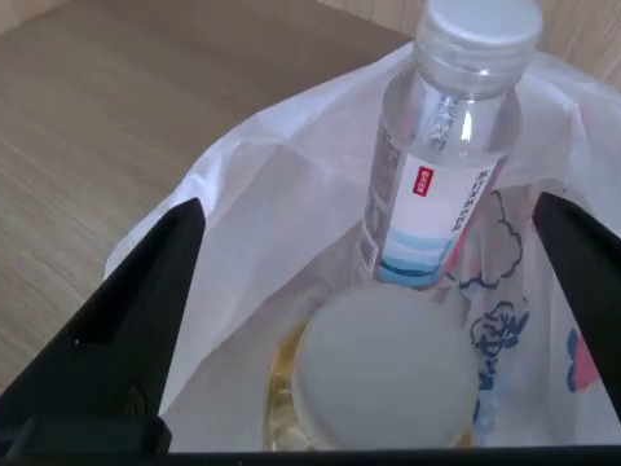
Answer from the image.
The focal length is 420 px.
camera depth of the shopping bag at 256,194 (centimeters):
24.4
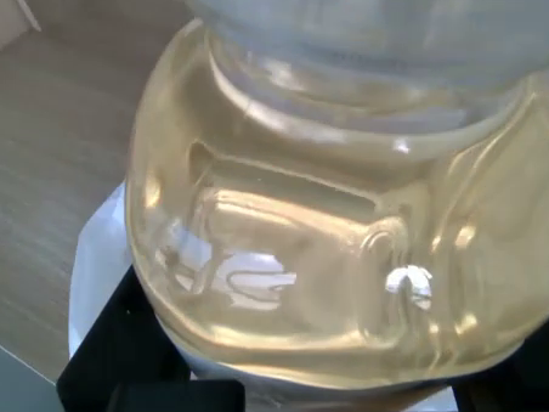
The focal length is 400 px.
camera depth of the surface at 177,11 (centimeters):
58.1
